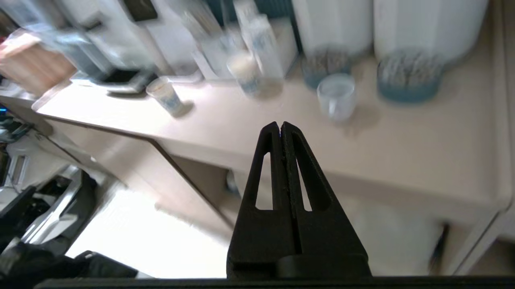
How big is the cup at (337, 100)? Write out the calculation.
True size ≈ 10.1 cm
Edges: (334, 74), (340, 121)
Size in the image = √((340 - 334)² + (121 - 74)²) = 47 px
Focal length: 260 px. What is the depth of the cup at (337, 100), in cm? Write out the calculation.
Distance from the camera = focal length · true size / size in the image = 260 · 10.1 / 47 = 55.9 cm
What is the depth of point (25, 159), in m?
2.470
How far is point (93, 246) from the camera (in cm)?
179.0
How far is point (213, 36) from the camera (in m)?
0.788
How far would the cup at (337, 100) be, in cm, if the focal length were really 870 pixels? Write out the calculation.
Distance from the camera = focal length · true size / size in the image = 870 · 10.1 / 47 = 187.0 cm
